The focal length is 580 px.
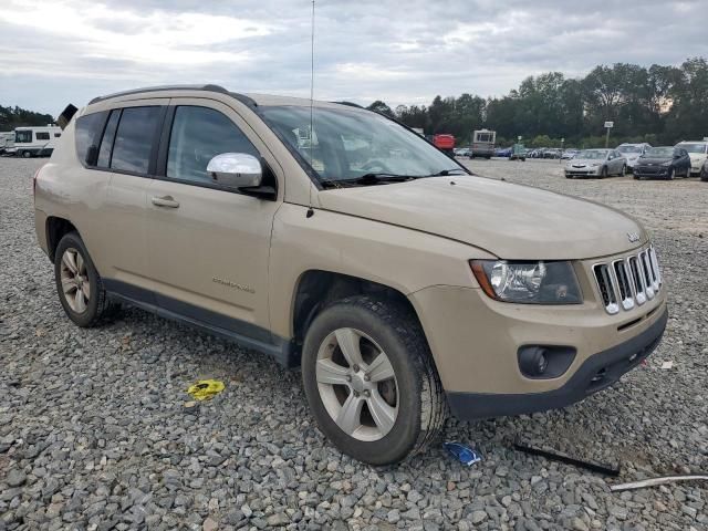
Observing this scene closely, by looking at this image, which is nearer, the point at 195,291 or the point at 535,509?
the point at 535,509

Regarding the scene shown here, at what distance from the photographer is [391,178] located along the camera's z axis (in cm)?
331

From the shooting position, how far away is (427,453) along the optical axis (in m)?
3.00

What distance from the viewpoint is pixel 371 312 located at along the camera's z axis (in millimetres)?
2678

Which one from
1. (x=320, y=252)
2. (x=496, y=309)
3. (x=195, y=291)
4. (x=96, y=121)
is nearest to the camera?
(x=496, y=309)

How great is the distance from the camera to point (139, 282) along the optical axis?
3.98 meters

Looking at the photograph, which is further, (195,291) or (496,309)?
(195,291)

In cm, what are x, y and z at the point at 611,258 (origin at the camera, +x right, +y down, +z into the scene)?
(116, -3, 261)

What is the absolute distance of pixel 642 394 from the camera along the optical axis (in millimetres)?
3709

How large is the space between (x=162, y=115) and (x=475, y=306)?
2.59m

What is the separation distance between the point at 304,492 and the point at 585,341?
143 centimetres

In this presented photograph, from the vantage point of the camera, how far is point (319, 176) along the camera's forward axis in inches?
121

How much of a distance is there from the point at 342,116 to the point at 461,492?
245cm

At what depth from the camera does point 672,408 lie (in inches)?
139

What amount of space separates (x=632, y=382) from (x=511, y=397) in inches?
75.1

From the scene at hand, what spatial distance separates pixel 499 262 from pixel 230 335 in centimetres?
173

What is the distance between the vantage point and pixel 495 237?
2447mm

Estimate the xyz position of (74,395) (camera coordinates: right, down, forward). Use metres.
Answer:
(-1.75, 0.81, 3.62)

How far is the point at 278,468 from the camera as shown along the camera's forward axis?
2869mm

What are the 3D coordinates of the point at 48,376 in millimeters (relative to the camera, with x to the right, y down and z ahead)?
(-2060, 749, 3898)

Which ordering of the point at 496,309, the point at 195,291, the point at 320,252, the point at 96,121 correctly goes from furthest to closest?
the point at 96,121 → the point at 195,291 → the point at 320,252 → the point at 496,309

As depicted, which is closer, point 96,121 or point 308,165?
point 308,165

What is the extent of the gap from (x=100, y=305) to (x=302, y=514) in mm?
2756
